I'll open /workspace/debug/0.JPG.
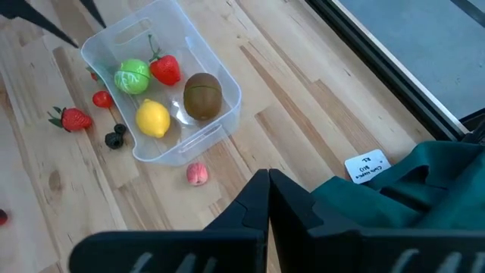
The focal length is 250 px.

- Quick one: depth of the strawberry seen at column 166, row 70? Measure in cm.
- 36.2 cm.
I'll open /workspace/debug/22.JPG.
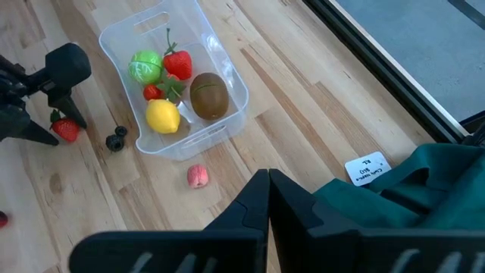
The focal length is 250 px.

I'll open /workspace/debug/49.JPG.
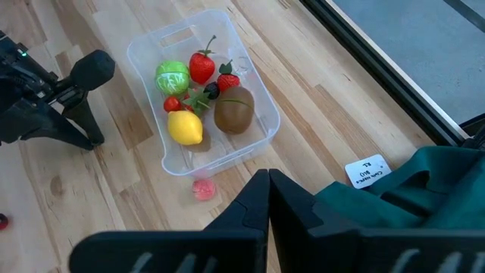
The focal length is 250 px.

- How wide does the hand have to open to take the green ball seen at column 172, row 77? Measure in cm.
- 4.9 cm.
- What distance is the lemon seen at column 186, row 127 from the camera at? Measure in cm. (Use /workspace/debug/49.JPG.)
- 32.3 cm.
